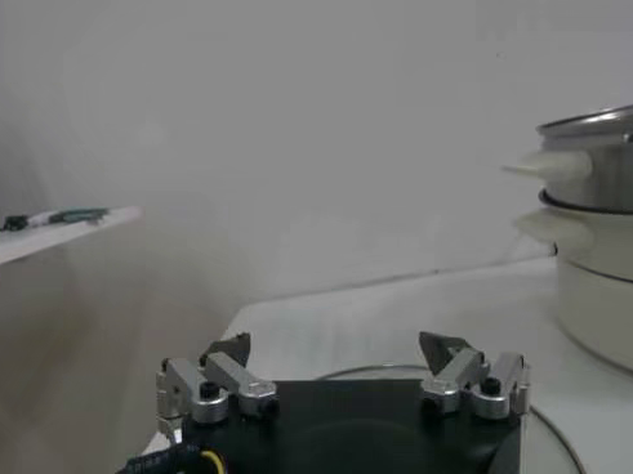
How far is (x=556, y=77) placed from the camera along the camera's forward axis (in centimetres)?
63.9

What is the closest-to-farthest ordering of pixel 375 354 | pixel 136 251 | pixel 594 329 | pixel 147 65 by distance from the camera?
1. pixel 594 329
2. pixel 375 354
3. pixel 147 65
4. pixel 136 251

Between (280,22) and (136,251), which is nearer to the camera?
(280,22)

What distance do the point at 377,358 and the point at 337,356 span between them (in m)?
0.050

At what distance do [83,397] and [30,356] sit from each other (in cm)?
13.1

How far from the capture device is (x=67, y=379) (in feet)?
2.706

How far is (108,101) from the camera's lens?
27.94 inches

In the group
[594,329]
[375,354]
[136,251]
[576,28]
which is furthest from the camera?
[136,251]

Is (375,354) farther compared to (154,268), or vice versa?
(154,268)

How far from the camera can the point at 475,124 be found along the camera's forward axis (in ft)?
2.175

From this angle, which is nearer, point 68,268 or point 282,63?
point 282,63

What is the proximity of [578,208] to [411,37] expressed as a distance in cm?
40.0

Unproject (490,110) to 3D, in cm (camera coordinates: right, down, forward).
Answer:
(26.7, -19.4, 65.6)

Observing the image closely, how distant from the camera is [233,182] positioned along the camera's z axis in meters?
0.716

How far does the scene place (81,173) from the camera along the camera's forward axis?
0.740 m

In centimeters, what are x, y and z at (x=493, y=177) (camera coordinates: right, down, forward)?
(27.9, -9.4, 67.6)

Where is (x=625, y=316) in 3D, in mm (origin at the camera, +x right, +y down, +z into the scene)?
(256, 66, 351)

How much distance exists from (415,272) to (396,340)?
23.8cm

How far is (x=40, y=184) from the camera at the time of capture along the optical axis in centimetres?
75.1

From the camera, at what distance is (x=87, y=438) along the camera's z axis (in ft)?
2.796

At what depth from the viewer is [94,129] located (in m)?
0.722

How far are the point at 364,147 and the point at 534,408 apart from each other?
45.7 centimetres

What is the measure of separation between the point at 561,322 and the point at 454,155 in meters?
0.320
